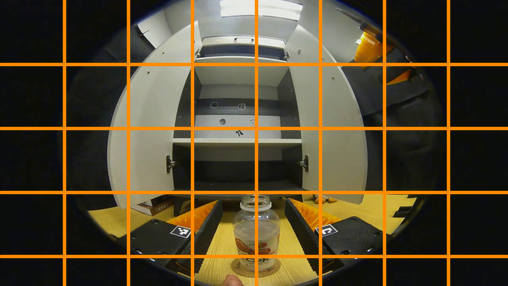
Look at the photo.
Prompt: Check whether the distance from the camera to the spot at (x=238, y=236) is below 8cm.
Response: nope

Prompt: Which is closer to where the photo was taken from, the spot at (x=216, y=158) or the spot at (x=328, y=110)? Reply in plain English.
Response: The spot at (x=328, y=110).

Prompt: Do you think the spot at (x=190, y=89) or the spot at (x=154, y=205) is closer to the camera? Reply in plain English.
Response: I'd say the spot at (x=154, y=205).

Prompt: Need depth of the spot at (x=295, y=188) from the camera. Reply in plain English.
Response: Depth: 39.4cm.

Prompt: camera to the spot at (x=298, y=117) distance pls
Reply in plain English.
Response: Its depth is about 44.8cm.

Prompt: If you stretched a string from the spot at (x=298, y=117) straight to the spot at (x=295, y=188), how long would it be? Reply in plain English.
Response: About 29.5cm.

